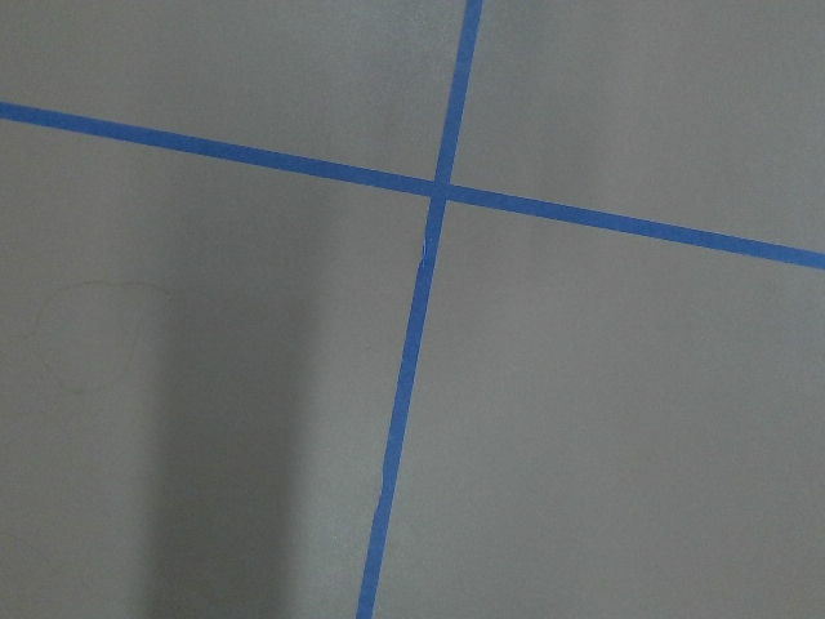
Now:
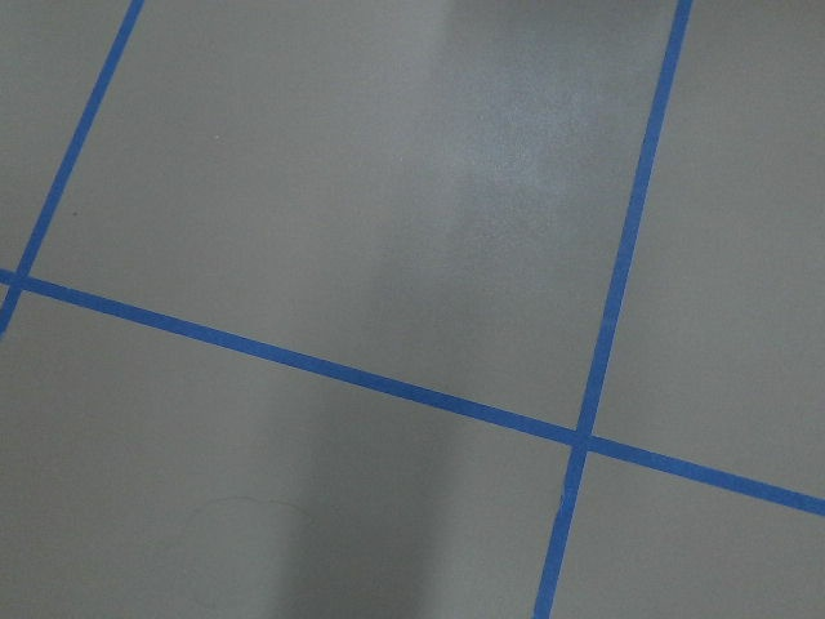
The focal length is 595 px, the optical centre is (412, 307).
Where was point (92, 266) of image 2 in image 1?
out of view
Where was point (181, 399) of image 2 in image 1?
[20, 187]
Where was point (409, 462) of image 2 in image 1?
[270, 228]
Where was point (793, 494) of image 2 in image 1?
[641, 223]
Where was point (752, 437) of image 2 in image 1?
[603, 173]
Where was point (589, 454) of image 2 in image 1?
[448, 203]
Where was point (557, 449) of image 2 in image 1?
[416, 201]
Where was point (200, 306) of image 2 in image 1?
[23, 85]
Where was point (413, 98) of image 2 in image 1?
out of view
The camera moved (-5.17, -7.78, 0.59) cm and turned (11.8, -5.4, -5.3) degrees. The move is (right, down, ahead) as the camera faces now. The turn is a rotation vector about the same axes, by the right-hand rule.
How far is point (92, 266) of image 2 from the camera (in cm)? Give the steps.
In image 1: out of view, so can't triangulate
Depth ≈ 42.0 cm
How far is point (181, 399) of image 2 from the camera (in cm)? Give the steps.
In image 1: (20, 187)
Lens distortion: small
Corrected for the turn = (20, 187) rotated by (-11.8, 5.4, 5.3) degrees = (110, 284)
Disparity in y = 284 - 399 = -115 px
Pixels from centre = 284 - 307 = -23 px
Depth = (focal length × move down - pixels from centre × move ahead) / disparity = (595 × (-7.78) - (-23) × 0.59) / (-115) = (-4629.1 - (-13.57)) / (-115) = -4615.53 / (-115) = 40.1 cm
